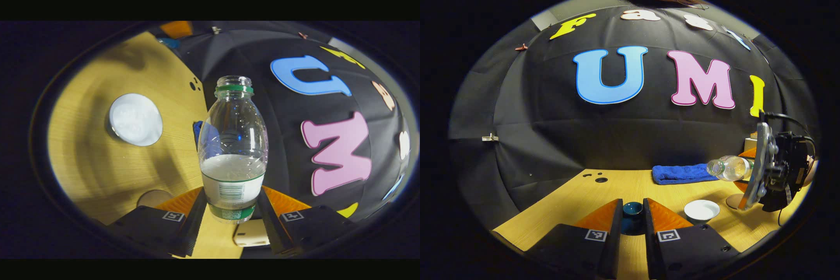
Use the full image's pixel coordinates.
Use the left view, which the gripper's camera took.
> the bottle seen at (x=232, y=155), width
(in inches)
It's about 2.3 inches across.
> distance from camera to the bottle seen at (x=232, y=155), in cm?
Around 9.7 centimetres.
